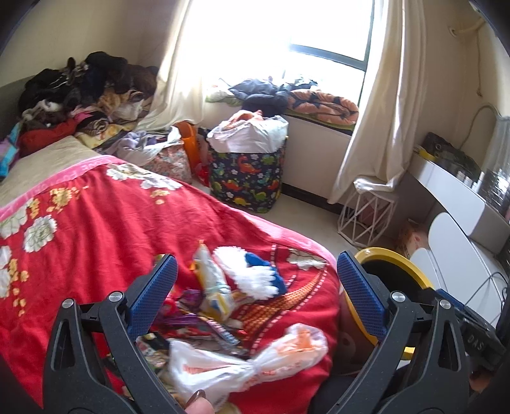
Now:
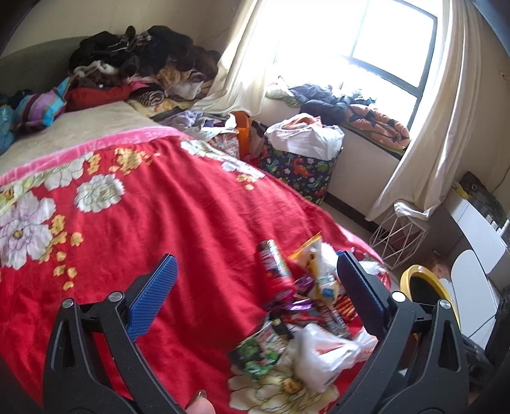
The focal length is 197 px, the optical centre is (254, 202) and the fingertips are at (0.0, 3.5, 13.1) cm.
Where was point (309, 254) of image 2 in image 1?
[194, 265]
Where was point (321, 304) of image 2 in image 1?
[205, 318]
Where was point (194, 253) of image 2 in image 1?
[95, 276]
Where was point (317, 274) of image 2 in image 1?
[204, 285]
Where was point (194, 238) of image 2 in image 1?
[96, 261]
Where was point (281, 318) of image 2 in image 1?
[157, 333]
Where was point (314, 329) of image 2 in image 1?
[182, 346]
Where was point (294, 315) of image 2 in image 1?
[179, 329]
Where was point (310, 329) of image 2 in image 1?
[177, 347]
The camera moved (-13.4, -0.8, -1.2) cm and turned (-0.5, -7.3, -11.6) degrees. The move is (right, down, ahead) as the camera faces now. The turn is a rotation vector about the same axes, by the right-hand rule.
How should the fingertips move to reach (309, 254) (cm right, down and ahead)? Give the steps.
Same point in image 1: (194, 265)
Lens distortion: too large to triangulate
Depth by eye ≈ 25.3 cm
Right of the camera ≈ 7.5 cm
Down from the camera ≈ 7.1 cm
From the fingertips = (right, down, depth) - fingertips = (7.5, 7.1, 25.3) - (0.0, 3.5, 13.1) = (7.5, 3.6, 12.2) cm
Between the fingers? no
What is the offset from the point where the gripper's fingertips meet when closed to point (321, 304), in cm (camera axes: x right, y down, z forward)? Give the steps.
Same point in image 1: (205, 318)
Lens distortion: too large to triangulate
Depth by eye ≈ 20.7 cm
Right of the camera ≈ 8.2 cm
Down from the camera ≈ 12.5 cm
From the fingertips = (right, down, depth) - fingertips = (8.2, 12.5, 20.7) - (0.0, 3.5, 13.1) = (8.2, 9.0, 7.6) cm
Between the fingers? no
